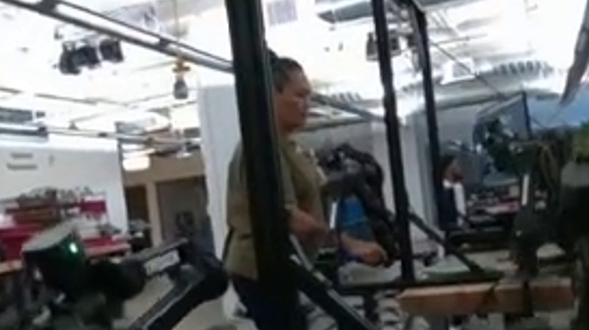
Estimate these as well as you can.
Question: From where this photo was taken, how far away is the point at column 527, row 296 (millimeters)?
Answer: Roughly 1939 mm.

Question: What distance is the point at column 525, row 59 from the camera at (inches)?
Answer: Roughly 205.3 in.

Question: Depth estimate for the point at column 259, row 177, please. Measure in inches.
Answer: Roughly 31.2 in.

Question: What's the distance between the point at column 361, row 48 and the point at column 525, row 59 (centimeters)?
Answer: Roughly 120.2 cm.

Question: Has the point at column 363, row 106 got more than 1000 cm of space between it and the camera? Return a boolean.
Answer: False

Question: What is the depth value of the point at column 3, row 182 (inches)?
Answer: Roughly 198.5 in.

